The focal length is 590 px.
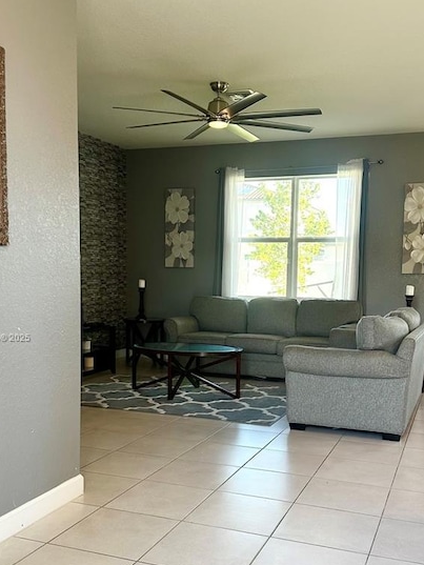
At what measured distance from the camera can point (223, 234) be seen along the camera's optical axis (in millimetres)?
7351

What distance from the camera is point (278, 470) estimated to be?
3.40 metres

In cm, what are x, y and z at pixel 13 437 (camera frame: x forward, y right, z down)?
(256, -87, 68)

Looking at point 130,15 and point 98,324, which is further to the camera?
point 98,324

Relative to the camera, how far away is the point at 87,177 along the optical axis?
284 inches

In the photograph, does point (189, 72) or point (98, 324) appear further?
point (98, 324)

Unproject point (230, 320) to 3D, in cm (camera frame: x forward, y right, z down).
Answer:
(698, 23, 46)

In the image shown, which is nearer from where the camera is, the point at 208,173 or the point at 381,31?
the point at 381,31

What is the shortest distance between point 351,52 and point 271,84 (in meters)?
0.90

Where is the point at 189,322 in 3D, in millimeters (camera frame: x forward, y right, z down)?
(6923, -258, 479)

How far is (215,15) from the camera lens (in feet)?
12.0

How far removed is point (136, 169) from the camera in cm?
797

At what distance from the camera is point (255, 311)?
6.91 meters

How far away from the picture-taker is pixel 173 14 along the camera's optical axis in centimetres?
368

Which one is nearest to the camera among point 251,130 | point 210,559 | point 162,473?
point 210,559

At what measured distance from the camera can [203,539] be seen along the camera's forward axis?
2501mm

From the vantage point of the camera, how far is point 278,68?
4607 mm

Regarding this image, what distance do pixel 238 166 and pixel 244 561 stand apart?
18.7 ft

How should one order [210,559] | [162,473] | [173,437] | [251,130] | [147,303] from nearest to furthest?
1. [210,559]
2. [162,473]
3. [173,437]
4. [251,130]
5. [147,303]

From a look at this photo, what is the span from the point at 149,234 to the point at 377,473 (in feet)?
17.0

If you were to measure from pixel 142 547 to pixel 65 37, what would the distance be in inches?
93.0

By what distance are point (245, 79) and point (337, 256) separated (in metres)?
2.62

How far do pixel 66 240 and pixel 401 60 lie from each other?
9.47ft
